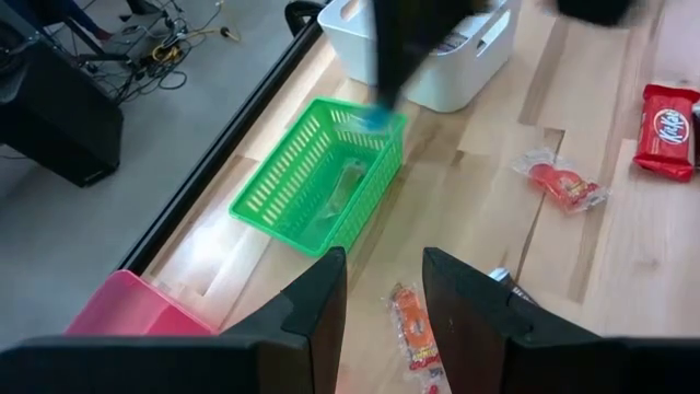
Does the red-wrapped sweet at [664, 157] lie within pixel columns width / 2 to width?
yes
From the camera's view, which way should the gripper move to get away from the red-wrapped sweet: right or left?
left
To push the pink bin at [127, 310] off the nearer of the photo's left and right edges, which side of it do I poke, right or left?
right
